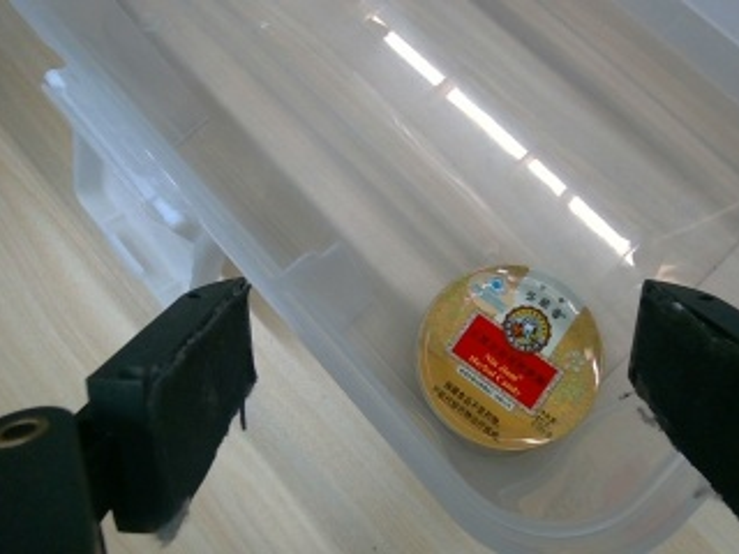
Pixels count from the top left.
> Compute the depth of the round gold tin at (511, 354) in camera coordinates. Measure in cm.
18.3 cm, roughly.
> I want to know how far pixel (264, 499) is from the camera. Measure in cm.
That's 21.0 cm.
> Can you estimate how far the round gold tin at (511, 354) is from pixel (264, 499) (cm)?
approx 11.8 cm
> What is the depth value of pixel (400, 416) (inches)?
I'd estimate 8.3 in.
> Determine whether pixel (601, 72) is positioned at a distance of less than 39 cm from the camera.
yes
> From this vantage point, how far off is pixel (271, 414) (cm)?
21.7 cm from the camera.
